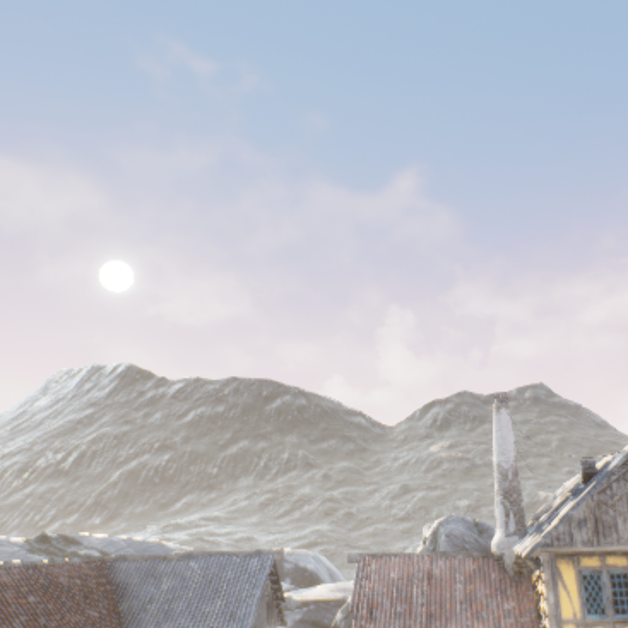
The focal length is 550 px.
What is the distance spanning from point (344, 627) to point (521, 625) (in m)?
12.9

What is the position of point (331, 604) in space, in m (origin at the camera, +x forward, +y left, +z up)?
(31.10, -1.11, -17.65)

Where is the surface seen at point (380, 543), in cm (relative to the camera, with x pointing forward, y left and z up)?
(6759, -884, -3044)

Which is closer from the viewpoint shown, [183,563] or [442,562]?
[442,562]

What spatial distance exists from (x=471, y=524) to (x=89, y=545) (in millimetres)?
25325

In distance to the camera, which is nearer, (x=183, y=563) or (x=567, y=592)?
(x=567, y=592)

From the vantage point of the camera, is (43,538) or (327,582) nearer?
(43,538)

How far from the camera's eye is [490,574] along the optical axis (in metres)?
19.3

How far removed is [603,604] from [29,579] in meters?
18.6

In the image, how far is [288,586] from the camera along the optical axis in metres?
38.8

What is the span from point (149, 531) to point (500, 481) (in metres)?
72.1

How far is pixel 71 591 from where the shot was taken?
2027 cm

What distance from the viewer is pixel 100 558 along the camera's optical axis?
2337 centimetres

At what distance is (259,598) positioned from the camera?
65.5 feet

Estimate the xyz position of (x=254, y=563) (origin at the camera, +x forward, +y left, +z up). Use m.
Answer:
(21.50, 2.28, -10.22)

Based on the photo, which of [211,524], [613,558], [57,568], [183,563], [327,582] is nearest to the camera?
[613,558]

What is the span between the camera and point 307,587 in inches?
1583

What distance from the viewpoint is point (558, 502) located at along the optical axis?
1981 centimetres

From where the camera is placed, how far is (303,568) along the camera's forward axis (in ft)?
135

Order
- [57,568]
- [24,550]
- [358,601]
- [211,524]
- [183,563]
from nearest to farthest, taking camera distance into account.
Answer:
1. [358,601]
2. [57,568]
3. [183,563]
4. [24,550]
5. [211,524]

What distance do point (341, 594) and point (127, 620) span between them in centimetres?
1970

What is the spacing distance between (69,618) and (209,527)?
61.3 metres

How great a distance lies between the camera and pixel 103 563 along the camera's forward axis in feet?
76.3
